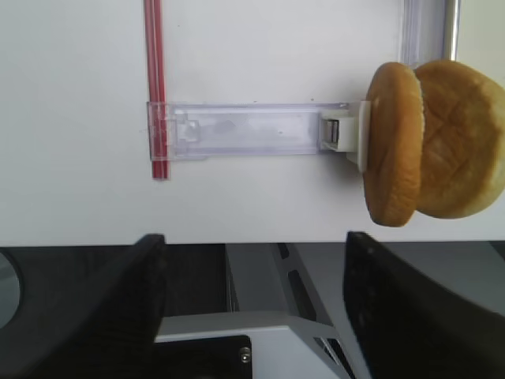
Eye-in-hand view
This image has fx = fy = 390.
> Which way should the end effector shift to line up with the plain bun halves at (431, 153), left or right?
Right.
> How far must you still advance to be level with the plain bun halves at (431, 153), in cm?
10.7 cm.
